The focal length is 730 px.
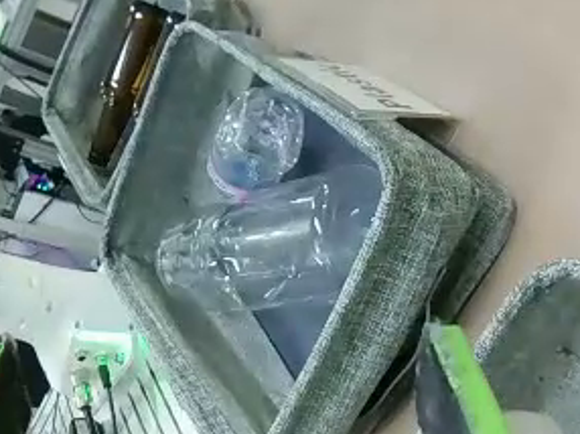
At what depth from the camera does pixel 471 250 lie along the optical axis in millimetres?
413

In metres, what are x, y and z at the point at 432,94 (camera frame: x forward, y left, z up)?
(0.485, -0.097, 0.081)

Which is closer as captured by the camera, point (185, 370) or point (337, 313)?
point (337, 313)

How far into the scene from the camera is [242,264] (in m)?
0.589

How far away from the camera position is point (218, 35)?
51.0 cm

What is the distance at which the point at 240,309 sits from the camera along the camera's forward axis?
58.1 centimetres

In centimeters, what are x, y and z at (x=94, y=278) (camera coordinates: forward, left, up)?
(99.1, 26.8, -8.8)

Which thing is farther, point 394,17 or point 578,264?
point 394,17

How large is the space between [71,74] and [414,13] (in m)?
0.518

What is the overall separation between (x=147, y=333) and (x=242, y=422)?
11.8 cm

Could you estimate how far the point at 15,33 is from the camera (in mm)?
2135

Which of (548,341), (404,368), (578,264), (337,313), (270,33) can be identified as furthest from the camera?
(270,33)

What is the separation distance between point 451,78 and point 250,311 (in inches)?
9.26

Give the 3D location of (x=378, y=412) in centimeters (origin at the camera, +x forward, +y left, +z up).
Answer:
(44.0, -5.5, -12.0)

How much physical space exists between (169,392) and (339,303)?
1.912ft

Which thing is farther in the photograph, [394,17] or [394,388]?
[394,17]

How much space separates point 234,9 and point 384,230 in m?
0.400

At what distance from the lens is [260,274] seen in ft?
1.876

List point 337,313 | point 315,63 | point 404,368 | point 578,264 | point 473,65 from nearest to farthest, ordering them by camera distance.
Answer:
point 578,264 → point 337,313 → point 404,368 → point 473,65 → point 315,63

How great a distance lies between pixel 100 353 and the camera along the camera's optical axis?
0.965 metres

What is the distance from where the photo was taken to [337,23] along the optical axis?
1.923 ft

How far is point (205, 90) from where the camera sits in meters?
0.600

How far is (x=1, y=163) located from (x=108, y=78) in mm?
1733
